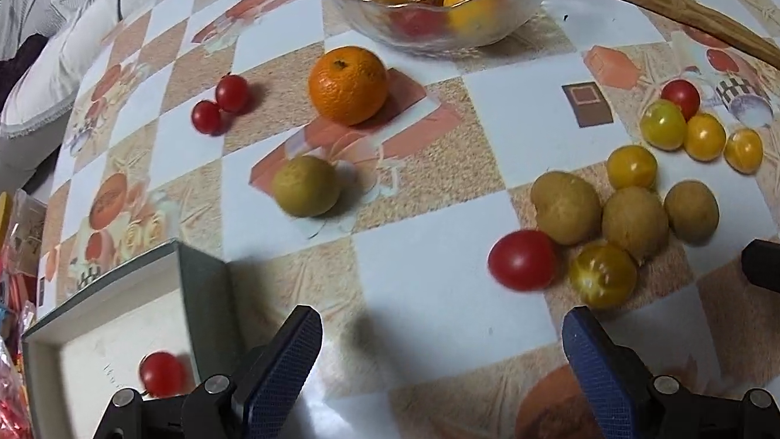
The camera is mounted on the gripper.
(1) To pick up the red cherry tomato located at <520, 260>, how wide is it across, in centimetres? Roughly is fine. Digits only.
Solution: 2
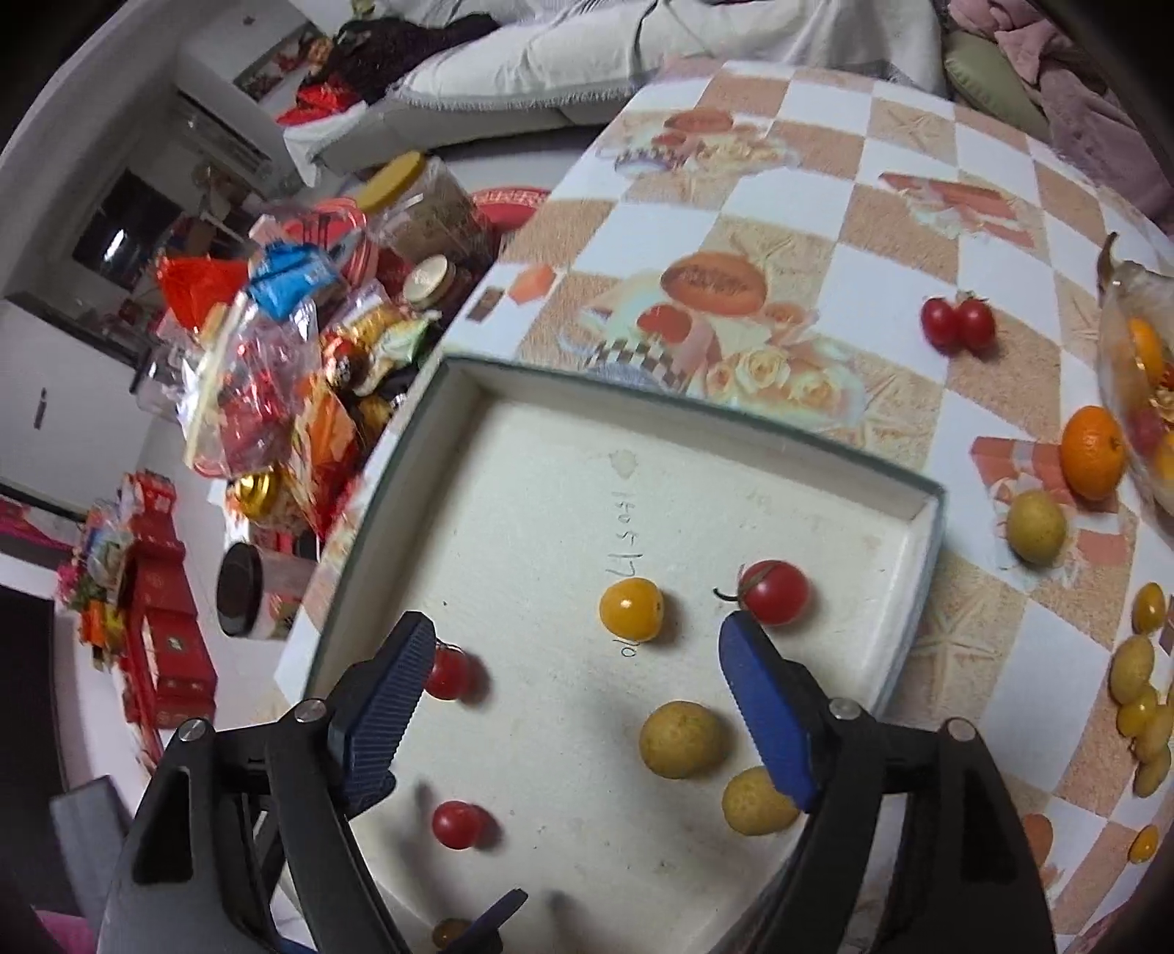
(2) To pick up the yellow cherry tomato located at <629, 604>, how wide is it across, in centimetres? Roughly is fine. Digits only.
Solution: 2
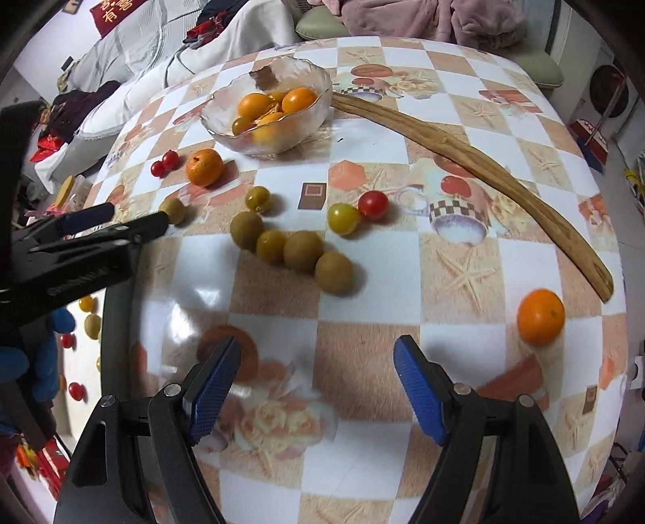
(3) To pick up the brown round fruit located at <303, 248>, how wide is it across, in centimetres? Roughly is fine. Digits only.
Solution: 2
